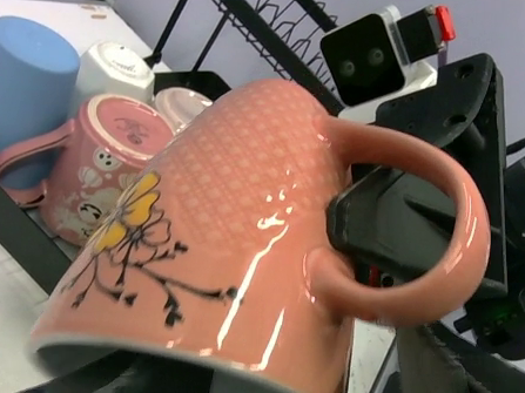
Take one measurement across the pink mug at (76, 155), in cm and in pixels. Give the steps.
Actual span ≈ 12.5 cm
Edge pixels: (35, 205), (126, 97)
Apparent span = sqrt((126 - 35)^2 + (205 - 97)^2) = 141 px
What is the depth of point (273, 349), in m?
0.10
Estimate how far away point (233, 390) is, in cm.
15.5
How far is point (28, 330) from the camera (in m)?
0.37
